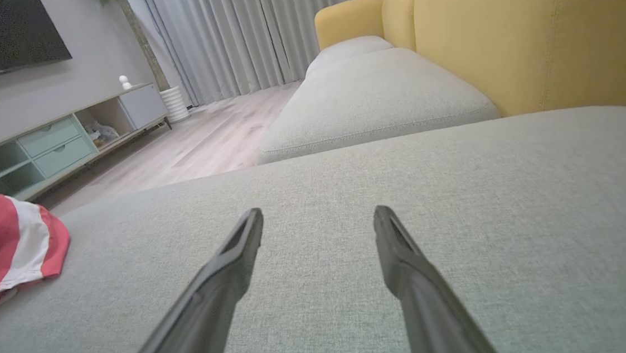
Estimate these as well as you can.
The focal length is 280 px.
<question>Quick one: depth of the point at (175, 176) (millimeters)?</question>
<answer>around 1671 mm</answer>
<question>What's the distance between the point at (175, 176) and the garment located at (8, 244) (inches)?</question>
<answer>around 56.4 in</answer>
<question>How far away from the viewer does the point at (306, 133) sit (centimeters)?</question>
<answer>around 63.8 cm</answer>
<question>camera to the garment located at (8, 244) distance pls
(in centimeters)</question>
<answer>around 31.8 cm</answer>
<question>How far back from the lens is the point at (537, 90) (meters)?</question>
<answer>around 0.503 m</answer>
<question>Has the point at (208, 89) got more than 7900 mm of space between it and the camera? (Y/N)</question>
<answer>N</answer>
